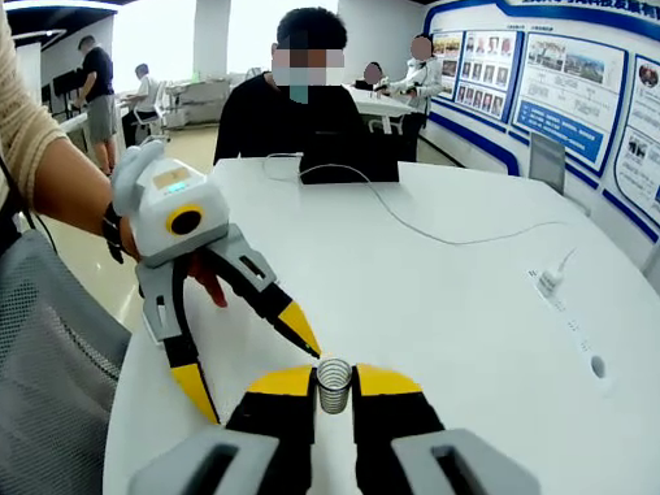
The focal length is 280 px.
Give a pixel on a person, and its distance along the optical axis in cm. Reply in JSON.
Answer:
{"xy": [305, 111], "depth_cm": 67.9}

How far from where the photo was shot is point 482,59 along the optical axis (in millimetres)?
2288

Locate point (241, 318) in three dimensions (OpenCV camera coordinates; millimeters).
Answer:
(-98, 79, 285)

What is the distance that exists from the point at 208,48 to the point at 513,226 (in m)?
4.777

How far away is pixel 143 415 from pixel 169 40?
5055 mm

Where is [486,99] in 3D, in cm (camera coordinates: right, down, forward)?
(178.6, -167.8, 242.1)

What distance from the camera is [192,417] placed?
187mm

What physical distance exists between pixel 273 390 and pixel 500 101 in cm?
322.2

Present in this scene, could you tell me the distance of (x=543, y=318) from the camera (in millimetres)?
301

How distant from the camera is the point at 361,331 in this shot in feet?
0.940

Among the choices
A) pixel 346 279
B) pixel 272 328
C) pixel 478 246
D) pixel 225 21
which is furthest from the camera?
pixel 225 21

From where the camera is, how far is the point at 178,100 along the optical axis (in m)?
3.609

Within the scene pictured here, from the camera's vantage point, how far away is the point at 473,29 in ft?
7.387

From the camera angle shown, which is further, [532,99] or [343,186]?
[532,99]

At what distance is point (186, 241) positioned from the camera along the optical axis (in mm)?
182

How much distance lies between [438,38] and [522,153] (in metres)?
2.524

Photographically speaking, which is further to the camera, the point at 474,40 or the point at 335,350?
the point at 474,40

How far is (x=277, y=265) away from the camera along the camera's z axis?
0.361m
